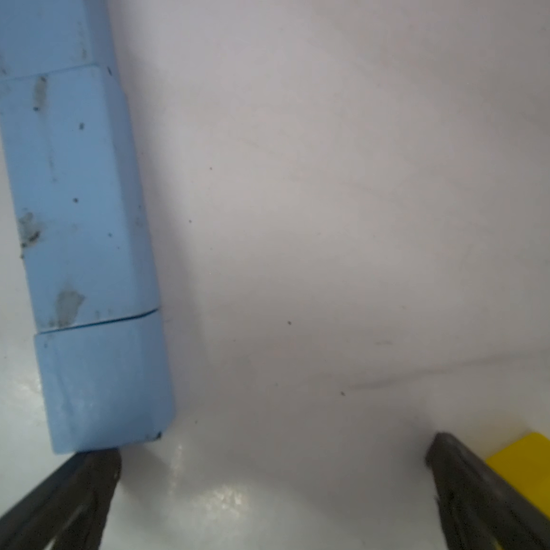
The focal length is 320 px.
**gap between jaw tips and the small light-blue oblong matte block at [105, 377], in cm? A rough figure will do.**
It's 5 cm.

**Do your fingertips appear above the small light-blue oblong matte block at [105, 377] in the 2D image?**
No.

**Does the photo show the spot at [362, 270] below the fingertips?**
No.

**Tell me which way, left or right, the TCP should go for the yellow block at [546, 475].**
Going by the photo, right.

